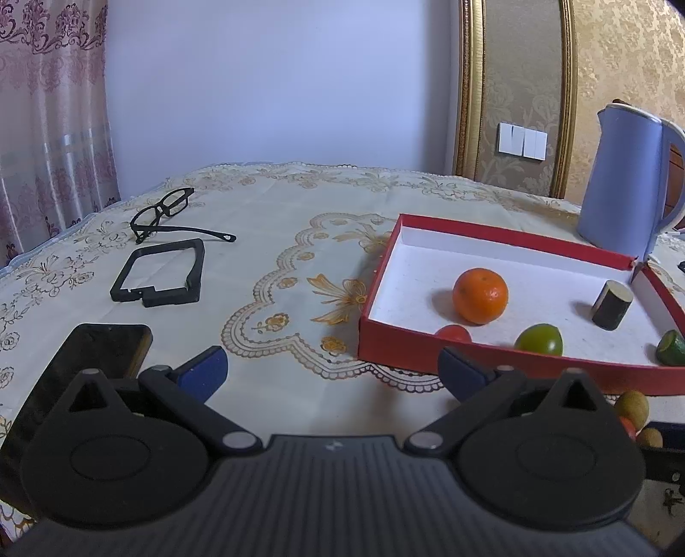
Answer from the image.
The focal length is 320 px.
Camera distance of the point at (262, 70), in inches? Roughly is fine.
Close to 32 inches.
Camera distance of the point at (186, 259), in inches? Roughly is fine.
Close to 12 inches.
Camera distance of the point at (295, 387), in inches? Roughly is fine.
Close to 7 inches.
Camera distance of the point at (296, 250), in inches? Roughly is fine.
Close to 13 inches.
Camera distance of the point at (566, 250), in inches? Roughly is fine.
Close to 11 inches.
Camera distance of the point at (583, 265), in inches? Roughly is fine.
Close to 11 inches.
